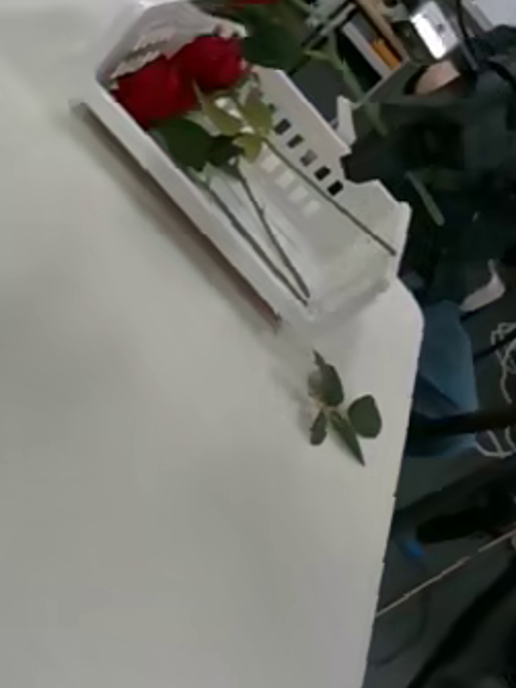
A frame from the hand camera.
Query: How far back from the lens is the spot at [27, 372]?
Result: approx. 525mm
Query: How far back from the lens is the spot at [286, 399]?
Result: approx. 763mm
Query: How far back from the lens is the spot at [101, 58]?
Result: approx. 739mm
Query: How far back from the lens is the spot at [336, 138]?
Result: approx. 972mm
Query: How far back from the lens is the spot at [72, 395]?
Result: approx. 547mm
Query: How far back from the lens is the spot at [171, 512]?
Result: approx. 556mm
